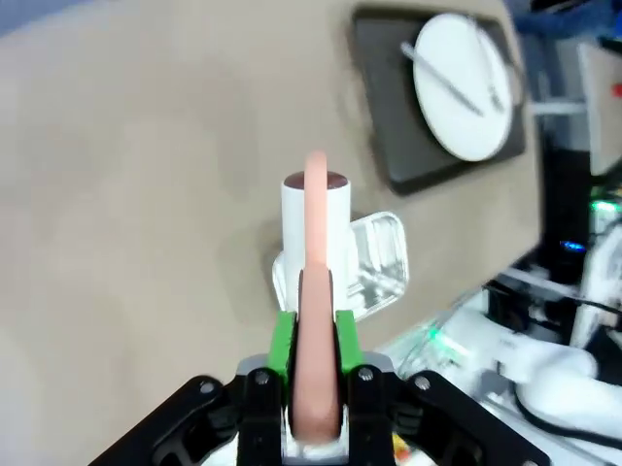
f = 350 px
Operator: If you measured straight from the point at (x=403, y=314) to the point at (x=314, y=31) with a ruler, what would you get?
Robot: Best guess: 456 mm.
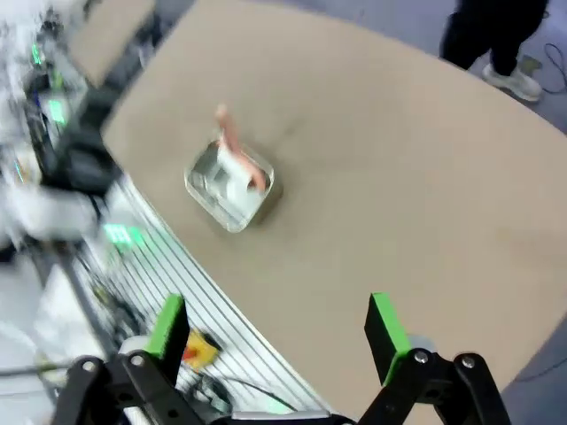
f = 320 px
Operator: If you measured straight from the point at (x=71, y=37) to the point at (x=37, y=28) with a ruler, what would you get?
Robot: Best guess: 891 mm.
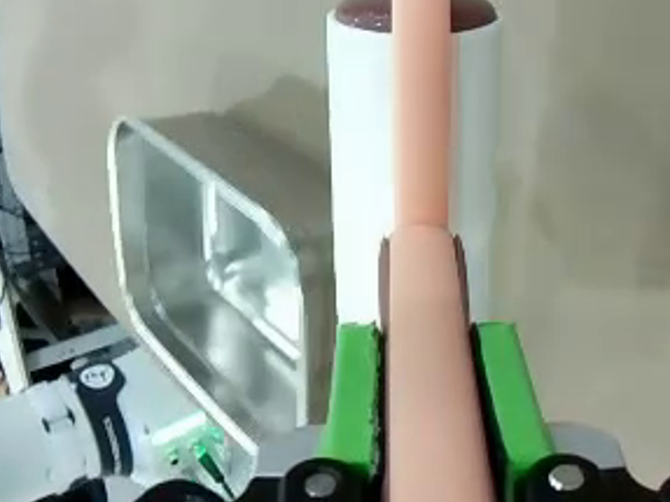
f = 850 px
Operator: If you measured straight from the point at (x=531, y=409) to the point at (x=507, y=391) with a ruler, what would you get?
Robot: Best guess: 6 mm.
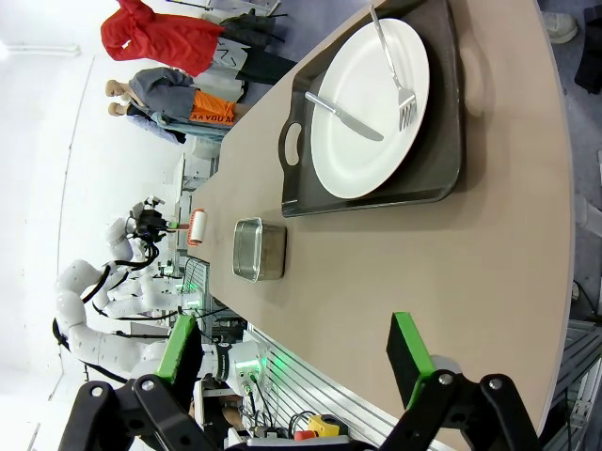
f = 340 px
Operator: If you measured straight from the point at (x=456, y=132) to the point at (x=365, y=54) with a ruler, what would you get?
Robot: Best guess: 222 mm.
